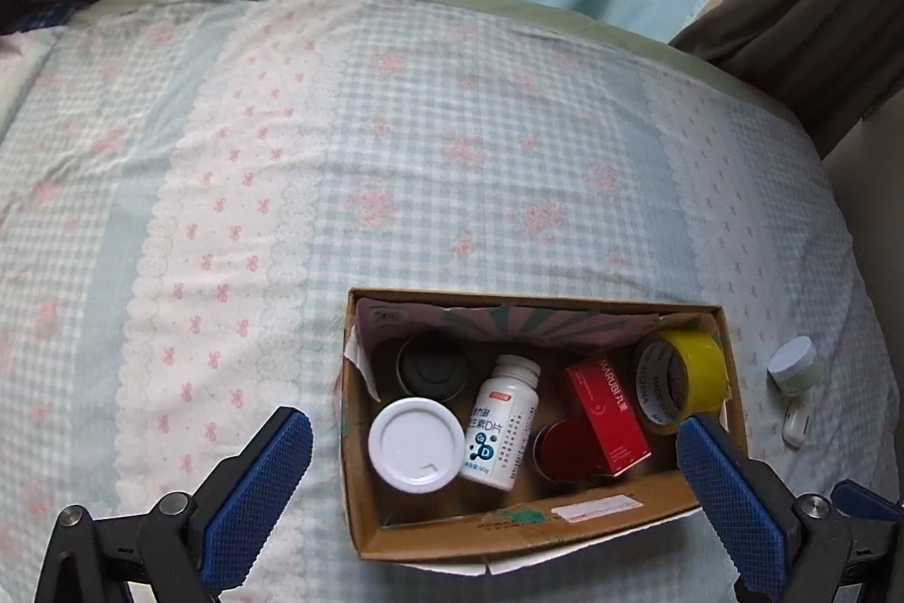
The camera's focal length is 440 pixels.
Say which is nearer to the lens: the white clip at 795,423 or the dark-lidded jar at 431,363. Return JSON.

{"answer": "dark-lidded jar"}

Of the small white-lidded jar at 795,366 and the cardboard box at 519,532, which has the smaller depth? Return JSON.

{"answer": "cardboard box"}

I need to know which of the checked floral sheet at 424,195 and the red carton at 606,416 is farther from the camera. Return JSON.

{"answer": "checked floral sheet"}

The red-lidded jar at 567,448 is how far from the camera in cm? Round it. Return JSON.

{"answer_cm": 34}

